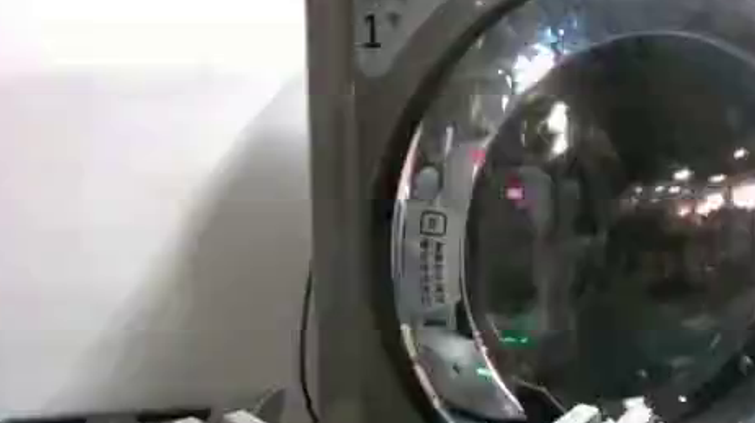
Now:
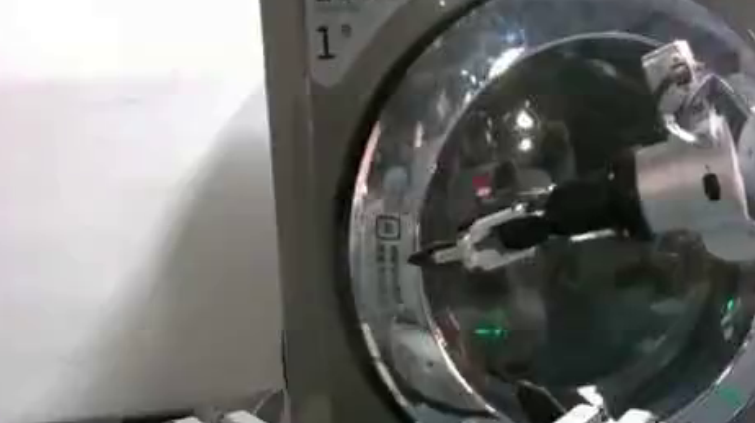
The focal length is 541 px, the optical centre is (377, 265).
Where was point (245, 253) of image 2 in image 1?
[267, 251]
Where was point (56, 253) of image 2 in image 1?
[78, 244]
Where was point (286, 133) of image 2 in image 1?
[327, 123]
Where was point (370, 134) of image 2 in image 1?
[413, 131]
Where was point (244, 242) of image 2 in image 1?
[266, 240]
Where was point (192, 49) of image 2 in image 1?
[223, 44]
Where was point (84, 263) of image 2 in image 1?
[105, 255]
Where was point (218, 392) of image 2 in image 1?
[233, 391]
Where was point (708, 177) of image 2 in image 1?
moved
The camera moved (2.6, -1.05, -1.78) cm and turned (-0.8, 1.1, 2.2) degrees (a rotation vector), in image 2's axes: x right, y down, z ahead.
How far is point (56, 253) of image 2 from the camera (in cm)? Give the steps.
In image 1: (78, 244)
Lens distortion: small
Without the rotation = (78, 244) rotated by (0.8, -1.1, -2.2) degrees = (63, 248)
Parallax in x = 63 - 56 = 7 px, too small to triangulate
Estimated depth ≈ 113.6 cm
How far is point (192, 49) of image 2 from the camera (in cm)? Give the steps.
In image 1: (223, 44)
Lens distortion: small
Without the rotation = (223, 44) rotated by (0.8, -1.1, -2.2) degrees = (202, 40)
Parallax in x = 202 - 192 = 10 px
Pixels from centre = 202 - 377 = -175 px
Depth = (focal length * move right - pixels from centre * move ahead) / parallax = (541 * 2.6 - (-175) * (-1.78)) / 10 = (1406.6 - 311.5) / 10 = 1095.1 / 10 = 109.5 cm
